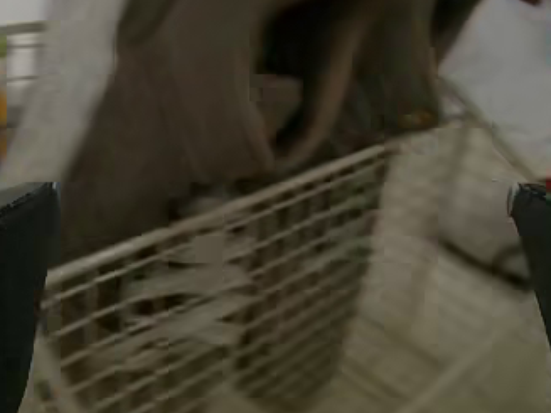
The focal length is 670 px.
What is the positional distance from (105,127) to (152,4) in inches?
1.75

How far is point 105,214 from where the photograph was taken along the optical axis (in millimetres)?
229

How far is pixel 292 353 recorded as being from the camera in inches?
14.72

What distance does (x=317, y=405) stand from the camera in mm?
405

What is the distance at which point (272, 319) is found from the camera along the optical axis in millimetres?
332

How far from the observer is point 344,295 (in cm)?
36.3

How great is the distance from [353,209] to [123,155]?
13.9 cm

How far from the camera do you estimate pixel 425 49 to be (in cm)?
25.2

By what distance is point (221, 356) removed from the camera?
308 mm

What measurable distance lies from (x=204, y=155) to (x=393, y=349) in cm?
28.6

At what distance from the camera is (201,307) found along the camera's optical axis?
0.279m

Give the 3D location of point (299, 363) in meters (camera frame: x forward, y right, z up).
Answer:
(0.385, 0.013, -0.088)

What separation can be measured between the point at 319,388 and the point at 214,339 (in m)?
0.137

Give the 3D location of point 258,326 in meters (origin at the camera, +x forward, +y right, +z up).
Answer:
(0.327, -0.009, -0.057)

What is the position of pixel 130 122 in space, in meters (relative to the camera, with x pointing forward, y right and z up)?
(0.216, -0.048, 0.028)

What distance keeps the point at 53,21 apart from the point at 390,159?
0.555 ft

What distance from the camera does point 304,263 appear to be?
12.68 inches

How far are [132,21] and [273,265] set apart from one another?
129 mm
